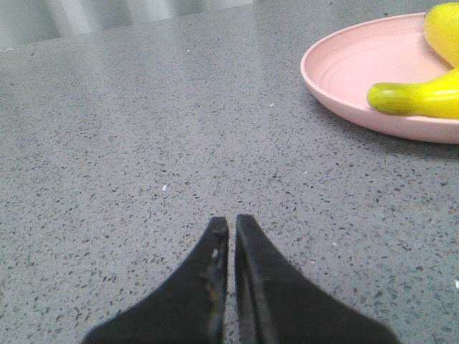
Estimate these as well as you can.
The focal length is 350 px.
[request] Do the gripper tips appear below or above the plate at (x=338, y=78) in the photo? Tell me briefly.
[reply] The gripper tips appear below the plate at (x=338, y=78) in the photo.
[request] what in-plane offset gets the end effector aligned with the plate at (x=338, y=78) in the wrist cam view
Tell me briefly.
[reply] Adjust 3.8 in right and 1.1 in up.
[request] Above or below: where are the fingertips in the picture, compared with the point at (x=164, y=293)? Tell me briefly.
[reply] The fingertips appear above the point at (x=164, y=293) in the picture.
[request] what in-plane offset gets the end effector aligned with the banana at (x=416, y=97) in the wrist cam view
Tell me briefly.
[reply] Adjust 3.9 in right and 1.4 in up.
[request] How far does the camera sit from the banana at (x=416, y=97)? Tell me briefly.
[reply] I'd say 7.4 in.
